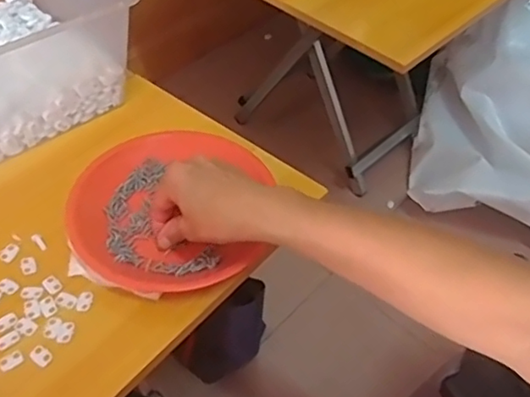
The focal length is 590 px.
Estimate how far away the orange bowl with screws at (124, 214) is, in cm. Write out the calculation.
Opposite edges: (73, 184), (274, 184)
Physical size ≈ 19.1 cm
Apparent size = 274 − 73 = 201 px
Distance from the camera = focal length × physical size / apparent size = 590 × 19.1 / 201 = 56.1 cm
